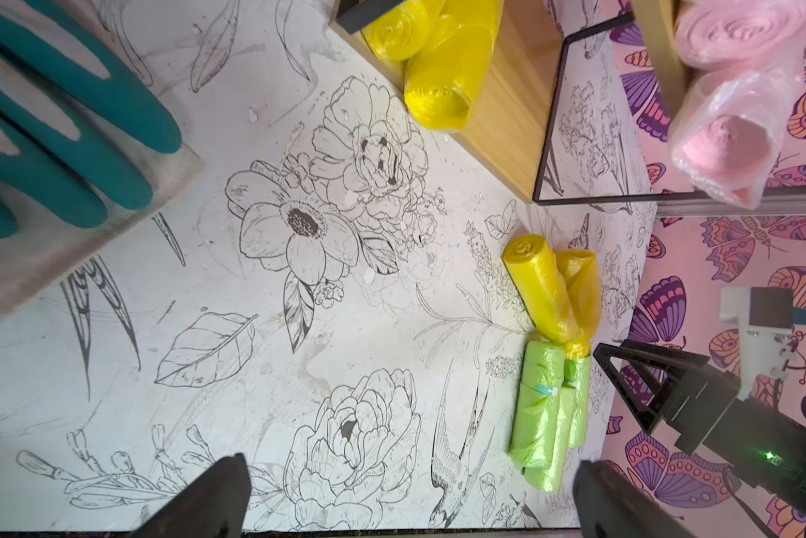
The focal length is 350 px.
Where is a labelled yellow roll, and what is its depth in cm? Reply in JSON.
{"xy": [397, 33], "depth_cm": 22.2}
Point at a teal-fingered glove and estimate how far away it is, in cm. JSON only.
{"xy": [4, 124], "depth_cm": 12.4}
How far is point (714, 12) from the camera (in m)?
0.16
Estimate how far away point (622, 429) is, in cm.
78.1
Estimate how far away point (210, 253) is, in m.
0.20
